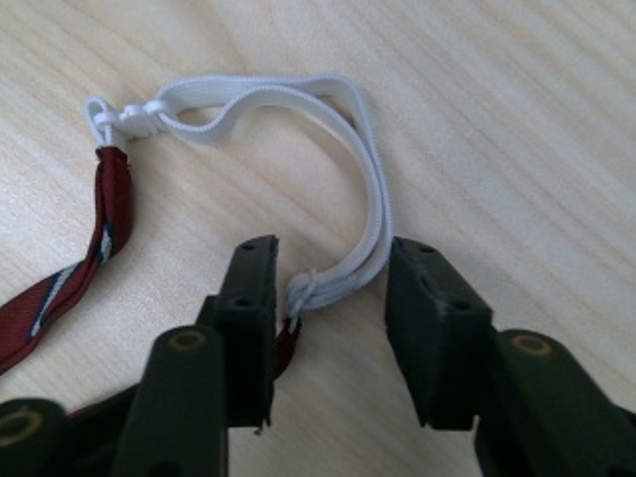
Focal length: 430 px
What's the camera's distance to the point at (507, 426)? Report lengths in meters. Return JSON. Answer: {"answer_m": 0.063}
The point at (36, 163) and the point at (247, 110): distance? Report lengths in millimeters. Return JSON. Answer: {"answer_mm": 58}
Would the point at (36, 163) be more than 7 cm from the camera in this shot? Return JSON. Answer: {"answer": true}
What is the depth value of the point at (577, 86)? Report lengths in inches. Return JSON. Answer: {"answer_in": 4.6}
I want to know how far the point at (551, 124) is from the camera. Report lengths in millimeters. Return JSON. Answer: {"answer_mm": 118}
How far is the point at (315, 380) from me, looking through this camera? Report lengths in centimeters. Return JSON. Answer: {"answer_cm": 11.7}
